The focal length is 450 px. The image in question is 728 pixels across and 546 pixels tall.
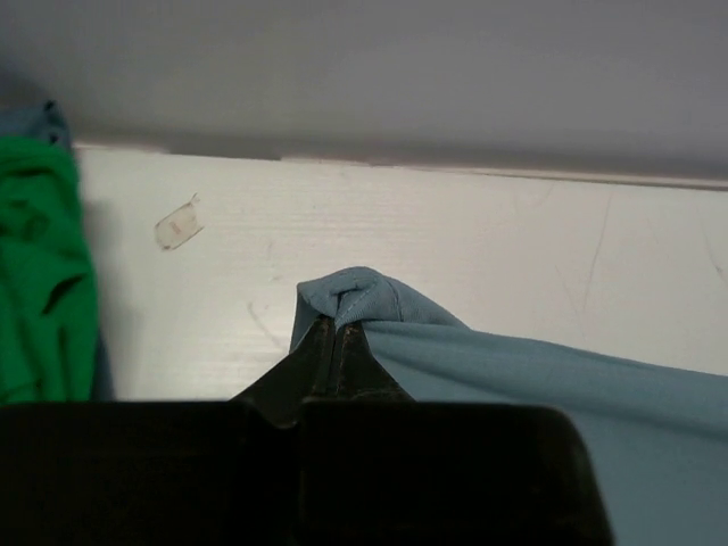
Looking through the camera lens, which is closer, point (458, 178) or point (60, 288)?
point (60, 288)

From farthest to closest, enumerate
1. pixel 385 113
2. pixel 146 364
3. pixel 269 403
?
pixel 385 113
pixel 146 364
pixel 269 403

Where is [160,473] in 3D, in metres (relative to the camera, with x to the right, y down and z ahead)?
(-0.014, 0.014, 0.032)

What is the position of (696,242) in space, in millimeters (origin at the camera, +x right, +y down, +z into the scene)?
(253, -26, 327)

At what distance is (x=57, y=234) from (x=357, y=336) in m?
0.158

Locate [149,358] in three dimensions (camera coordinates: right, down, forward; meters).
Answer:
(-0.114, 0.045, 0.246)

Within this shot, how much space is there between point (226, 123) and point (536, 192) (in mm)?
218

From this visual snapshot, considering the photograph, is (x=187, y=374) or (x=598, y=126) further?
(x=598, y=126)

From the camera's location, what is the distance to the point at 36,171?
207 mm

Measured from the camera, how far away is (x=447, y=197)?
0.308 metres

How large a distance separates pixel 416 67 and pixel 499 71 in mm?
46

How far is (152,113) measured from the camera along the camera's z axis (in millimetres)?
265

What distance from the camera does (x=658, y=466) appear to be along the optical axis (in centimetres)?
22.5

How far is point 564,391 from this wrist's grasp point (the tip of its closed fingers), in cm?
12.2

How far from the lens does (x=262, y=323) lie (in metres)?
0.262

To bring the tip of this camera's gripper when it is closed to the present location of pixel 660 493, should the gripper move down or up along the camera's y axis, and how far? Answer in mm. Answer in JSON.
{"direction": "down", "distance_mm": 92}

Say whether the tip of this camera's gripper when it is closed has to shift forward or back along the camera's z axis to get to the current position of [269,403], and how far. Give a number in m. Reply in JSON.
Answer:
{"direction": "back", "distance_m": 0.071}

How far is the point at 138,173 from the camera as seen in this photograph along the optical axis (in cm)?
28.0

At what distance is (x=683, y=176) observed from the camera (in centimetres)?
34.8

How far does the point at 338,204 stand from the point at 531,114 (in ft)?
0.435

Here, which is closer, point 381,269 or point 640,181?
point 381,269

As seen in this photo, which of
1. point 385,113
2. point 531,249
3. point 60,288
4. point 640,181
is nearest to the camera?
point 60,288

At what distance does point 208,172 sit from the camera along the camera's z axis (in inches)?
11.31

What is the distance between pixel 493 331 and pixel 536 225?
86 millimetres

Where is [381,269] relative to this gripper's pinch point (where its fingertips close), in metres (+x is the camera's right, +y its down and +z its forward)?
(0.022, -0.022, 0.134)

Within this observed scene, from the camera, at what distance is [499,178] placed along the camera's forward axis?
320 millimetres

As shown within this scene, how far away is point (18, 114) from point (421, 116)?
0.221 metres
